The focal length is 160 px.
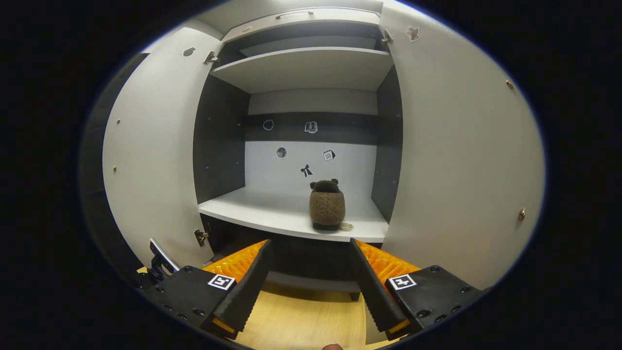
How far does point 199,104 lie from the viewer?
286 millimetres

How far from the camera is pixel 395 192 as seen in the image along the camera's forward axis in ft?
0.979

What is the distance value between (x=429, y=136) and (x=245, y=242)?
1.937ft

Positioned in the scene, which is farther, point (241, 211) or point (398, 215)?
point (241, 211)

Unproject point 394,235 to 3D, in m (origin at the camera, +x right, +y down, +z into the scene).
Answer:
(0.144, 0.111, 0.226)

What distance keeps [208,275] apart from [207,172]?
0.405 meters

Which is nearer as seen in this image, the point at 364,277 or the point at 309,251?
the point at 364,277

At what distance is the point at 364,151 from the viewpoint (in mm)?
498

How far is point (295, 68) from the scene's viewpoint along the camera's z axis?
13.16 inches

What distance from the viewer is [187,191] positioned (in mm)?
296

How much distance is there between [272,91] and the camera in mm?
503

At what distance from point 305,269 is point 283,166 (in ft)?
1.302

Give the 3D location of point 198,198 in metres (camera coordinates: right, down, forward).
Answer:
(-0.313, 0.061, 0.347)

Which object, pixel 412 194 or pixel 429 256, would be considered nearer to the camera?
pixel 429 256

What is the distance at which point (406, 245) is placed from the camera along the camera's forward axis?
0.182 meters

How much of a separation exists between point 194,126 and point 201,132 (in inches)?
1.49

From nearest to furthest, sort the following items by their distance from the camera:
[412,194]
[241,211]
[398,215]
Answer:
[412,194], [398,215], [241,211]

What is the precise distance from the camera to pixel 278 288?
38.6cm

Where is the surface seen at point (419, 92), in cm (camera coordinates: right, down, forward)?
(15.8, -14.4, 15.3)

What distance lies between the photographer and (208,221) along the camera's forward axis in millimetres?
370

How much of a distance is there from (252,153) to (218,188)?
8.21 inches

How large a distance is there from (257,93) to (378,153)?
1.734 feet

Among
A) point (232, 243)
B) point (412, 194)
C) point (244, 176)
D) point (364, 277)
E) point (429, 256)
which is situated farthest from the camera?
point (244, 176)
